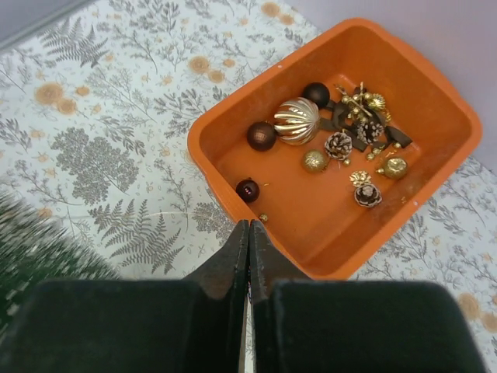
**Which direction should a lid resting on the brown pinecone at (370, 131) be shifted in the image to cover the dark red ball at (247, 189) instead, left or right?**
Left.

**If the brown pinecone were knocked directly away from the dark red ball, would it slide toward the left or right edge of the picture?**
Right.

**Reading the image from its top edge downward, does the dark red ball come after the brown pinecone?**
Yes.

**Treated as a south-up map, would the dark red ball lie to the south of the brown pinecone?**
No.

